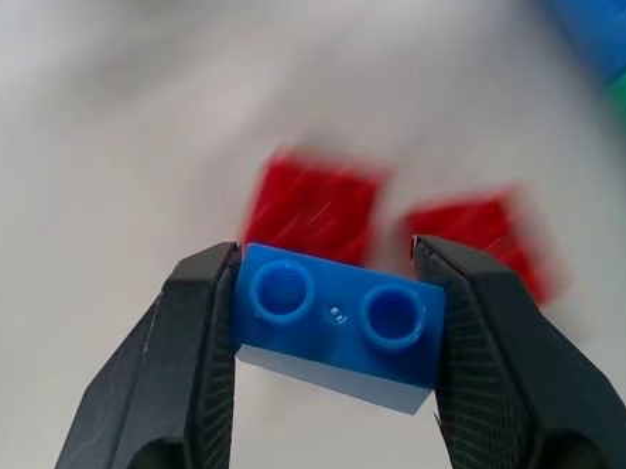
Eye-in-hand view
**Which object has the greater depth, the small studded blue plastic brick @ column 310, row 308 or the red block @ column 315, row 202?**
the red block

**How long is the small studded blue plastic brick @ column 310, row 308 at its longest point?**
3.2 centimetres

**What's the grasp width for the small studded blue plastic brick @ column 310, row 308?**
1.5 centimetres

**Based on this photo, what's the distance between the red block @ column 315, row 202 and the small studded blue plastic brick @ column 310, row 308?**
5.5 centimetres

